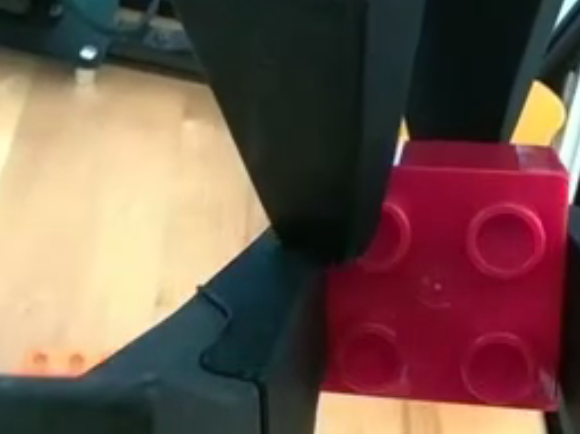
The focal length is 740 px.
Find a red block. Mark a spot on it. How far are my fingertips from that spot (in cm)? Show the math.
Where the fingertips would meet: pixel (434, 236), depth ≈ 11.0 cm
Red block: pixel (444, 273), depth ≈ 9.2 cm
Forward = object depth - fingertip depth = 9.2 - 11.0 = -1.8 cm
Right of the fingertips ≈ 0.0 cm
Down from the fingertips ≈ 0.2 cm
Distance = √(forward² + right² + down²) = √((-1.8)² + 0.0² + 0.2²) = 1.8 cm
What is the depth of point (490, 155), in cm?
9.7
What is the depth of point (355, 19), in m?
0.077
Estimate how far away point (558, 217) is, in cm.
9.0
